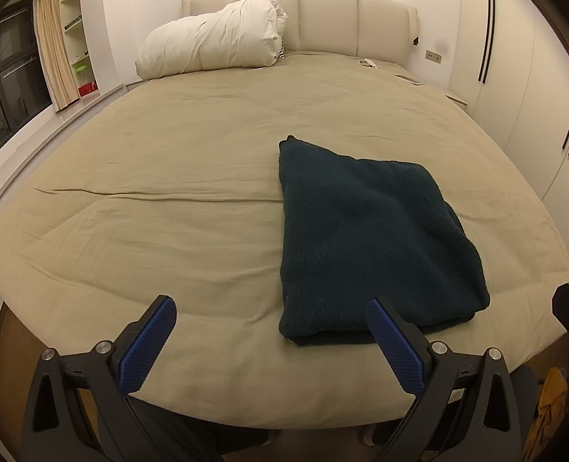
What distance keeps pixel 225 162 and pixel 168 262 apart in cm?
22.5

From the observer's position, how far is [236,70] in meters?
0.946

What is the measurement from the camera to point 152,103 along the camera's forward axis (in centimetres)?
71.2

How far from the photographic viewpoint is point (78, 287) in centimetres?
23.6

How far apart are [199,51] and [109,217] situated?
0.945 meters

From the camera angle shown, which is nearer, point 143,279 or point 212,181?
point 143,279

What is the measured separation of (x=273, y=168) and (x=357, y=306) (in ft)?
0.892

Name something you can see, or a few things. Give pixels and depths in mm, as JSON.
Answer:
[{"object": "bed", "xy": [164, 177], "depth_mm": 390}, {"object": "dark green garment", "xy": [371, 236], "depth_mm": 288}]

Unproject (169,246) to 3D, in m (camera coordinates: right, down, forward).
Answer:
(-0.153, 0.020, 0.290)

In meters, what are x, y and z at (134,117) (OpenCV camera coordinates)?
(-0.510, -0.396, 0.626)

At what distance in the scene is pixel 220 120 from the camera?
0.552 meters

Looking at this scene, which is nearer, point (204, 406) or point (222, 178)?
point (204, 406)

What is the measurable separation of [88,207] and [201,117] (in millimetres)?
385

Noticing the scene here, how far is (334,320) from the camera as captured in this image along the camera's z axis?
0.724 feet

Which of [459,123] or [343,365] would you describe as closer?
[343,365]

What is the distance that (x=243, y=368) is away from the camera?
19.8 centimetres

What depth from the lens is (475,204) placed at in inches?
13.90

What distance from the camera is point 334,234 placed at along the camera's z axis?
0.949 ft
